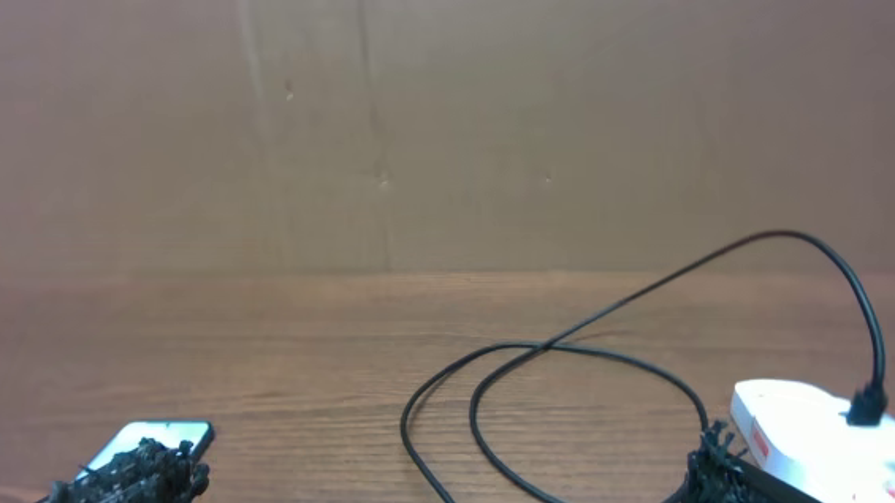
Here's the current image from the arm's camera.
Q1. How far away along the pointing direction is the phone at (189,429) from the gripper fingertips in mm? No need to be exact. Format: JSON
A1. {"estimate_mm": 237}

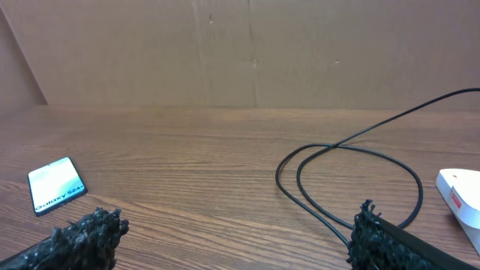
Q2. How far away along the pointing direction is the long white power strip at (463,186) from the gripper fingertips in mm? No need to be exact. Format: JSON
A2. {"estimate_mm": 152}

